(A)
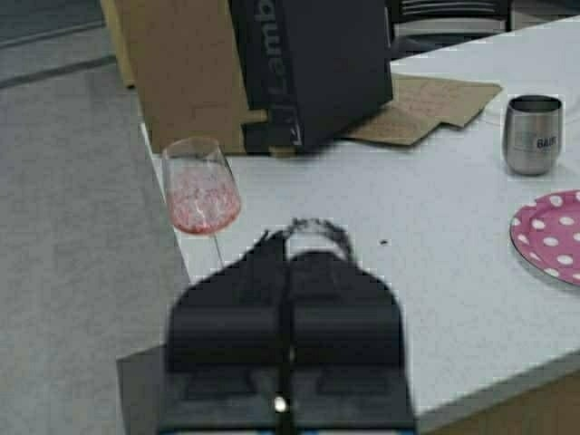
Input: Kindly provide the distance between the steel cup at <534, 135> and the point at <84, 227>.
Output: Roughly 2162 mm in a straight line.
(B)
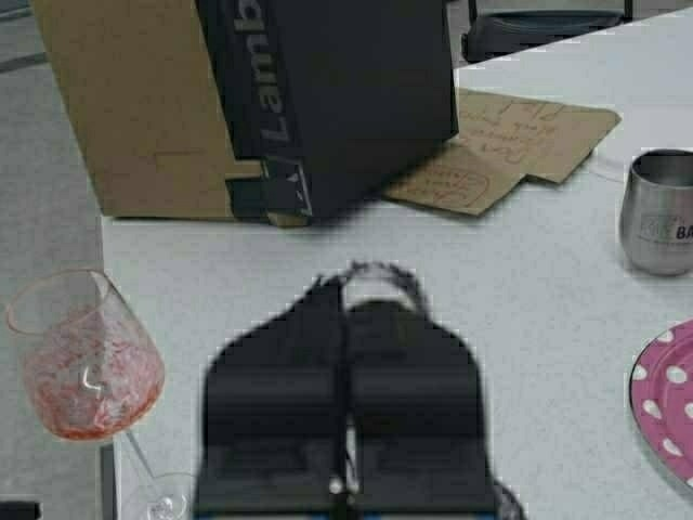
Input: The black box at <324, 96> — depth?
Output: Roughly 709 mm from the viewpoint.
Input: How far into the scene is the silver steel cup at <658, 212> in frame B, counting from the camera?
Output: 615 mm, roughly.
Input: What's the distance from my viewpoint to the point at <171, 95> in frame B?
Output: Approximately 749 mm.
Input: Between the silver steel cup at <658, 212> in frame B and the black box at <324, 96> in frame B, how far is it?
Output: Close to 342 mm.
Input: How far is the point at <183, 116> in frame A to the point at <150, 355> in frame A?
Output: Best guess: 1065 mm.
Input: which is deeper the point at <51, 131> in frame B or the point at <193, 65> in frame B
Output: Probably the point at <51, 131> in frame B.
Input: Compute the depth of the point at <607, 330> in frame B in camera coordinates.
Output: I'd say 612 mm.
